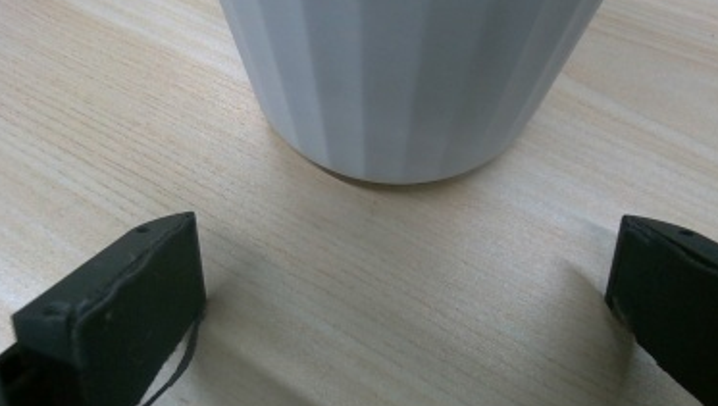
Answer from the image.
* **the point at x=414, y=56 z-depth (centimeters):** 7
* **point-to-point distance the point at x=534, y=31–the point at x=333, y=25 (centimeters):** 3
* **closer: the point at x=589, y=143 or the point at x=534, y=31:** point at x=534, y=31
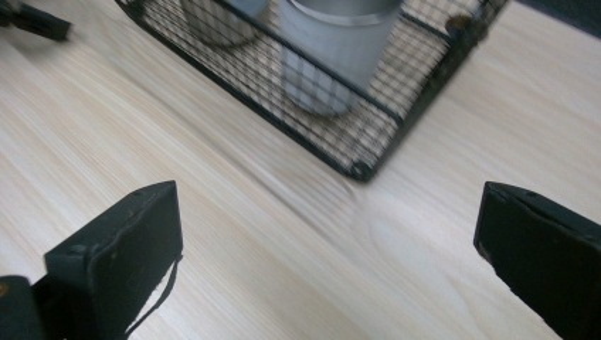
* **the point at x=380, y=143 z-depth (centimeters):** 28
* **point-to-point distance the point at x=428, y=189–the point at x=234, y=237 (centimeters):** 17
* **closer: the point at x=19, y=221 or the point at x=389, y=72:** point at x=19, y=221
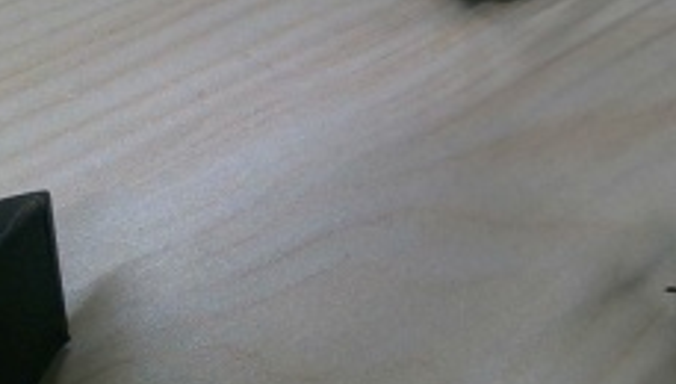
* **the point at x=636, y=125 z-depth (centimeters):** 12
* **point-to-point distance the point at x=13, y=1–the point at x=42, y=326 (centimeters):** 8
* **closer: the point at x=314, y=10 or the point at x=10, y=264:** point at x=10, y=264
